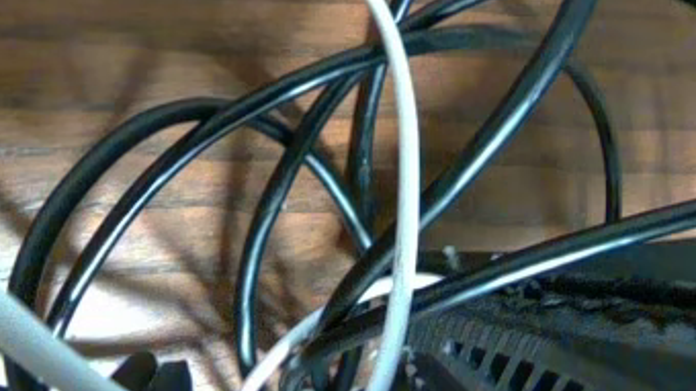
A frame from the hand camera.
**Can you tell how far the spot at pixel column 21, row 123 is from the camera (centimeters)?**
Approximately 12.1 cm

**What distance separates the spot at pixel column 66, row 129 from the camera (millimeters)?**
Approximately 126 mm

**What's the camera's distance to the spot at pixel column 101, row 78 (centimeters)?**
Approximately 12.7 cm

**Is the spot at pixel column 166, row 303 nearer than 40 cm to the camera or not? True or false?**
True

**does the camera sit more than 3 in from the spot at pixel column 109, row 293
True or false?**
True

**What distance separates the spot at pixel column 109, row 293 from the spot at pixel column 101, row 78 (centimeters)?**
Approximately 4.6 cm

